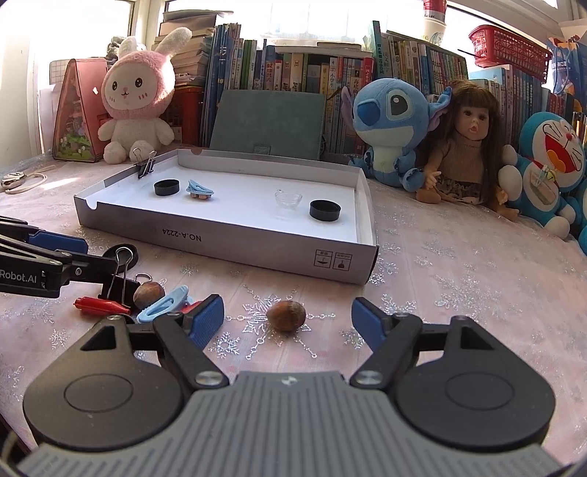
Q1. Would light from a torch held at the blue plush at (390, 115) have to travel right or left across the picture to reach the glossy brown oval nut at (286, 315)?
A1. Left

Q2. If a pointer landed on the doll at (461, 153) when it was meant for the glossy brown oval nut at (286, 315), which direction would correct it, right or left?
A2. Left

Q3. Working up from the photo's lower edge, would the glossy brown oval nut at (286, 315) be met later than the doll?
A3. No

Q4. A time-of-flight sensor at the camera times light round trips. Which gives the longer round trip: the blue plush or the glossy brown oval nut at (286, 315)?
A4. The blue plush

Q5. At a constant speed, which of the glossy brown oval nut at (286, 315) or the doll would the camera reach sooner if heading straight for it?
A5. The glossy brown oval nut

